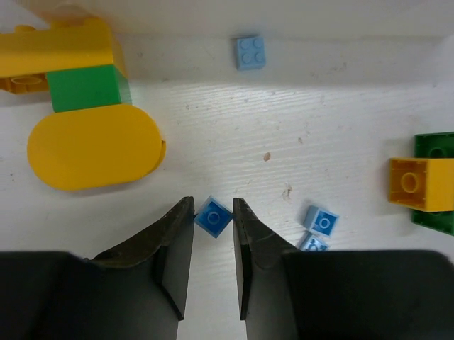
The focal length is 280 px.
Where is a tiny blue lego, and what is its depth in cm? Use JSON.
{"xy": [213, 215], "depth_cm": 14.5}
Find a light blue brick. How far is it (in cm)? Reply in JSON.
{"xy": [248, 52], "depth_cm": 16.3}
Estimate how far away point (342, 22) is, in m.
0.15
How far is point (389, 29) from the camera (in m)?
0.17
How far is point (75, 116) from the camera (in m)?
0.13
